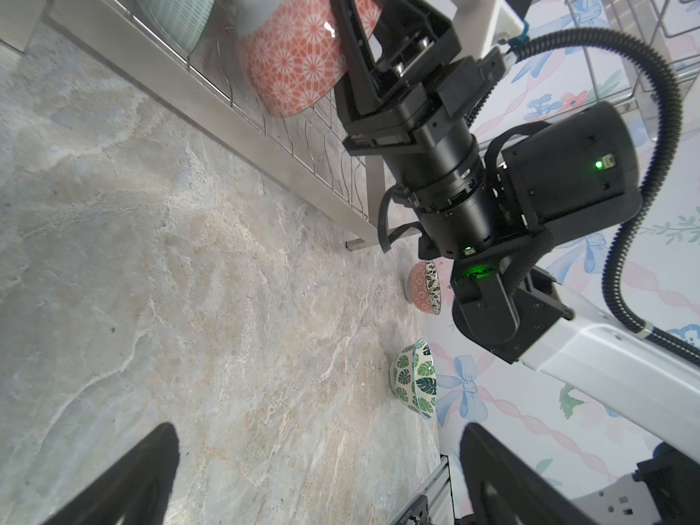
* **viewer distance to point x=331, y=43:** 17.4 centimetres
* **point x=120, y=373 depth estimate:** 16.6 centimetres
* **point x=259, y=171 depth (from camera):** 30.8 centimetres
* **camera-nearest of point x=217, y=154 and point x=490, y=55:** point x=490, y=55
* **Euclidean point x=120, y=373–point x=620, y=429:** 83.3 centimetres
